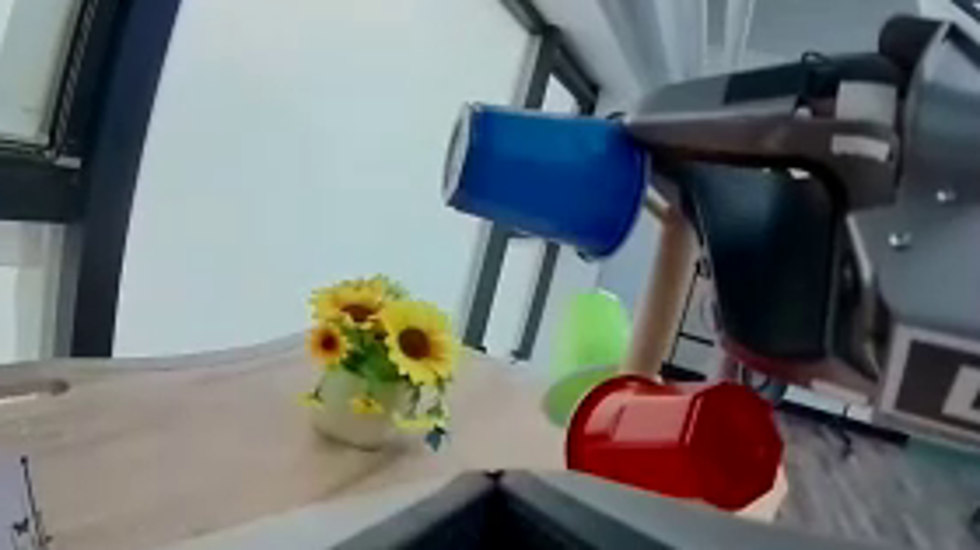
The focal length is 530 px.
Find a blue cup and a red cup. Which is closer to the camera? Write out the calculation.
Blue cup: at (561, 180), depth ≈ 22.3 cm
Red cup: at (701, 443), depth ≈ 18.1 cm
Compare the depths: 18.1 < 22.3
Answer: red cup
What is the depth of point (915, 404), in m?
0.115
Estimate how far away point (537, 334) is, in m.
3.072
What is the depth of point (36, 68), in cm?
63.9
